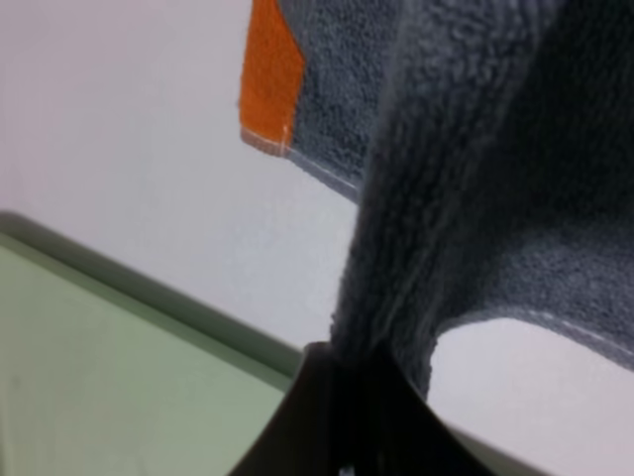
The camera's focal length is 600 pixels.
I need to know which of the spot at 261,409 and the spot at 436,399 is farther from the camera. spot at 261,409
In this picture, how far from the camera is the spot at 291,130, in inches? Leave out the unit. 7.8
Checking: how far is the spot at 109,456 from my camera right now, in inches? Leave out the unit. 13.8
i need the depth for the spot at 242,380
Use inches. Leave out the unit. 10.6
